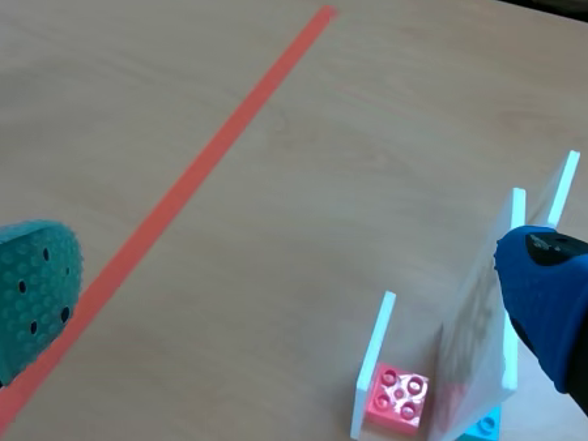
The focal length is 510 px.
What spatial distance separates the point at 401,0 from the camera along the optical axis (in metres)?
0.581

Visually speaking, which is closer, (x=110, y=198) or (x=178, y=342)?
(x=178, y=342)

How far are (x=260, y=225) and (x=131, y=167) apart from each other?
130mm

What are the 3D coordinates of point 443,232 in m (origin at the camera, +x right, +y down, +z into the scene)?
(0.117, 0.010, 0.391)

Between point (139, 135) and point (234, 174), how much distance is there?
102 millimetres

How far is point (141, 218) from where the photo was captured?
41.6 centimetres

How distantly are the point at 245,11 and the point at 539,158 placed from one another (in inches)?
13.98

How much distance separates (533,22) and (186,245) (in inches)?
17.61

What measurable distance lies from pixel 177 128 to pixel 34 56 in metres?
0.197

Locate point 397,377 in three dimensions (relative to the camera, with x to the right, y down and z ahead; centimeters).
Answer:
(6.4, 9.8, 31.0)

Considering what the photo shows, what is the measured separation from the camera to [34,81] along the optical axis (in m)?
0.525

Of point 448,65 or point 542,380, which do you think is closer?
point 542,380

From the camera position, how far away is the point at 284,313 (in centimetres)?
36.0

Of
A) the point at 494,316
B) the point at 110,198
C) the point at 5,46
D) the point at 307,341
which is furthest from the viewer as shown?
the point at 5,46

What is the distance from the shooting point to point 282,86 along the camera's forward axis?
0.501m

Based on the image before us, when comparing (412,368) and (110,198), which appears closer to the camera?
(412,368)

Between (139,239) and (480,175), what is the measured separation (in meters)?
0.282

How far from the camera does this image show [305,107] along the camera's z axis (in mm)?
482

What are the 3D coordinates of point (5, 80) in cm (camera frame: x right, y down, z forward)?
(-28.4, -13.9, 52.9)

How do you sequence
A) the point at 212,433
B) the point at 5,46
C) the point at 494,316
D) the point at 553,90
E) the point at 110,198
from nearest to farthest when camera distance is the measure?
the point at 494,316 → the point at 212,433 → the point at 110,198 → the point at 553,90 → the point at 5,46

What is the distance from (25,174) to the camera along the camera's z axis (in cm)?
45.2

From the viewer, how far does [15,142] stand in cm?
47.5

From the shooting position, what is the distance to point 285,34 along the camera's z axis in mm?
550
